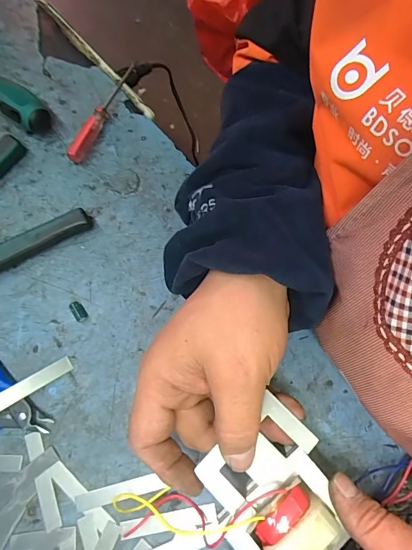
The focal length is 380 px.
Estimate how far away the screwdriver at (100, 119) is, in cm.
34.8
